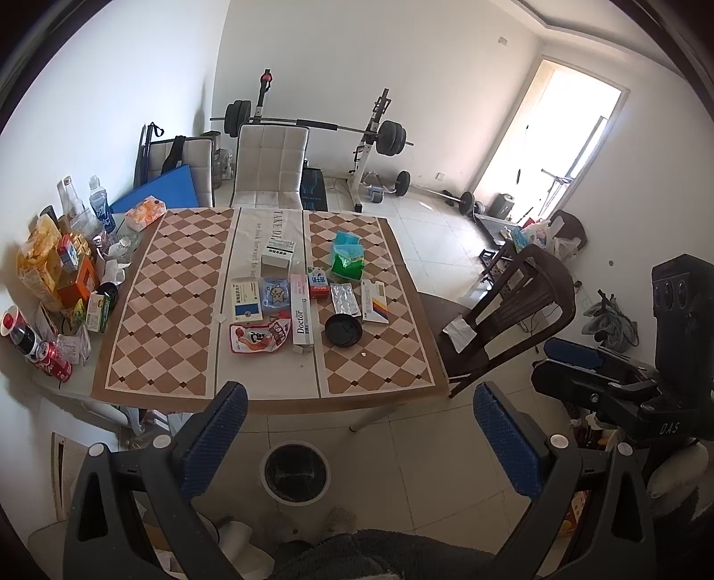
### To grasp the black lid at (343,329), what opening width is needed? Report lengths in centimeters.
Roughly 9.1 cm.

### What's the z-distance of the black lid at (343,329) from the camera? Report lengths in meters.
Roughly 0.668 m.

